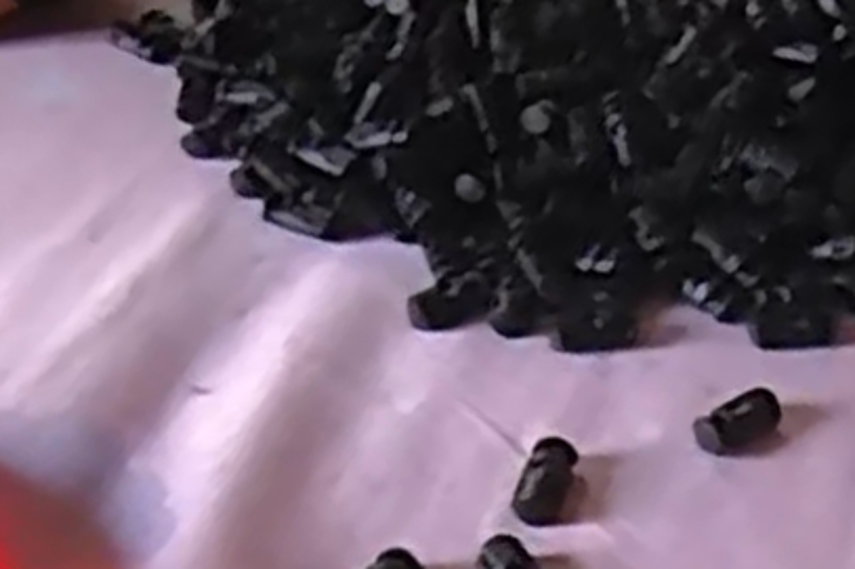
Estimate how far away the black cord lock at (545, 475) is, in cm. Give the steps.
Edge pixels: (561, 437), (531, 525)
True size ~ 2.7 cm
Size in the image = sqrt((561 - 531)**2 + (525 - 437)**2) = 93 px
Focal length ~ 1540 px
Distance = focal length * true size / size in the image = 1540 * 2.7 / 93 = 44.7 cm
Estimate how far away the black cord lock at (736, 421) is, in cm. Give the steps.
Edge pixels: (700, 447), (779, 401)
True size ~ 2.7 cm
Size in the image = sqrt((779 - 700)**2 + (447 - 401)**2) = 91 px
Distance = focal length * true size / size in the image = 1540 * 2.7 / 91 = 45.7 cm
